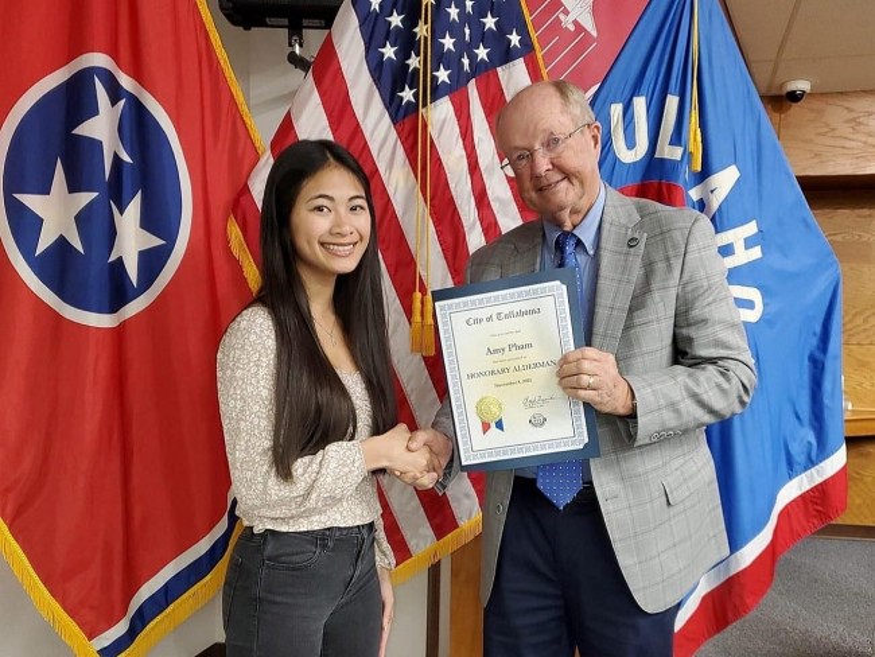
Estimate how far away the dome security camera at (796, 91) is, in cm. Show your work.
Endpoints: (782, 88), (811, 88)
Physical span ≈ 13.8 cm
Span in pixels = 811 - 782 = 29 px
Focal length ≈ 640 px
Distance = focal length * physical span / span in pixels = 640 * 13.8 / 29 = 304.6 cm
